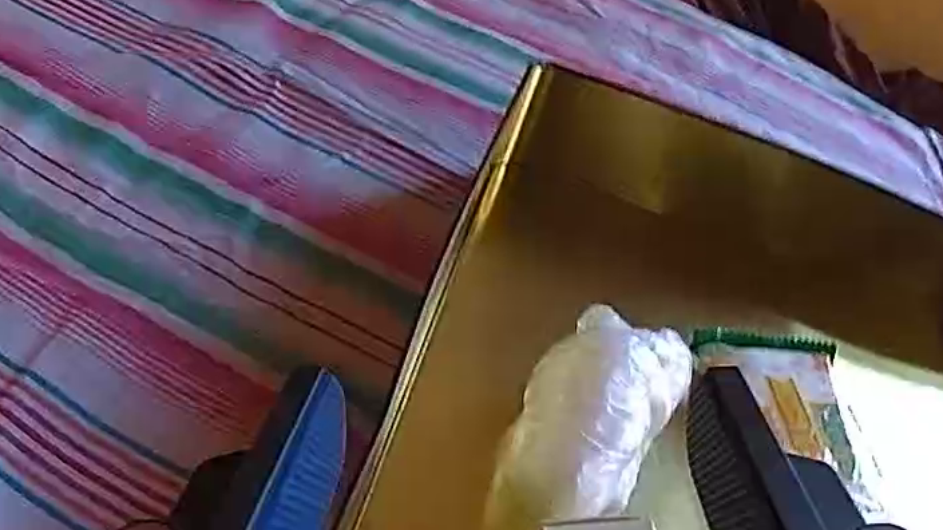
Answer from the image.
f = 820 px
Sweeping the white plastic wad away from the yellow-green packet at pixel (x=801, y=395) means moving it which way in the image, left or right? left
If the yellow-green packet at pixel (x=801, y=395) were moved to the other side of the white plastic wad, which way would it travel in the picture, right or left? left
